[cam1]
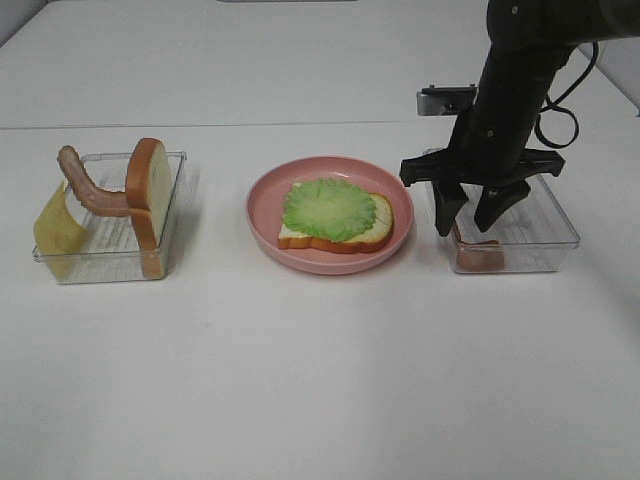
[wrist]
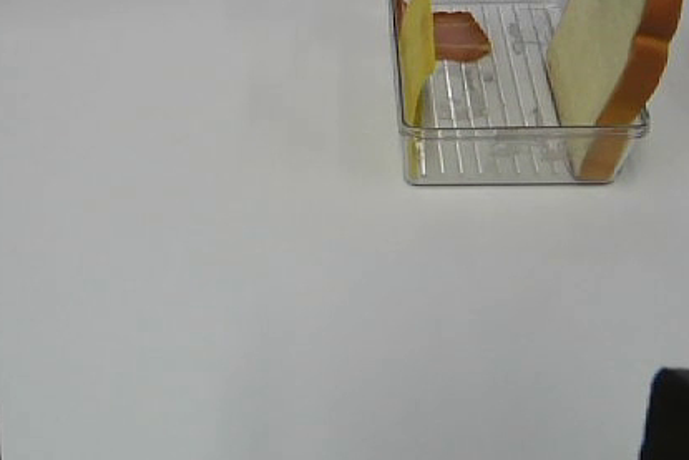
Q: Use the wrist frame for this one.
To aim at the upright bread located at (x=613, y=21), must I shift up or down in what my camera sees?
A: up
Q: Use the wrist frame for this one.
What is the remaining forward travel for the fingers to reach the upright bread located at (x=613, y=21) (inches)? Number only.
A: 13.2
